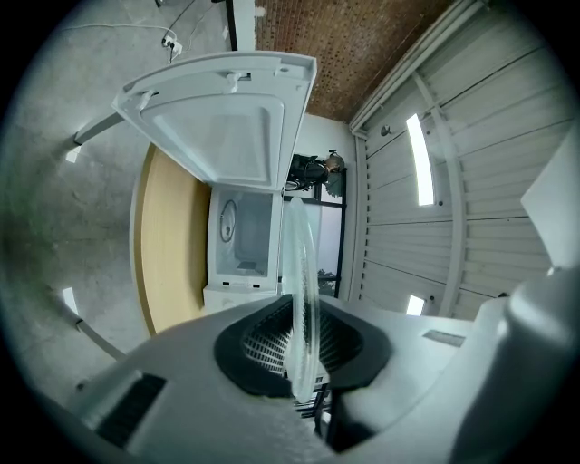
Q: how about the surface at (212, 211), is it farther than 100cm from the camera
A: no
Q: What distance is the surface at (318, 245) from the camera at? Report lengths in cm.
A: about 311.1cm
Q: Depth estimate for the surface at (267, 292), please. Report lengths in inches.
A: about 16.6in
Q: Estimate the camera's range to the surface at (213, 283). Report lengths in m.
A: about 0.401m
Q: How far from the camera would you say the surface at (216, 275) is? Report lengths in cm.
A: about 40.6cm
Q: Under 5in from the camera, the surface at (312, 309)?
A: yes
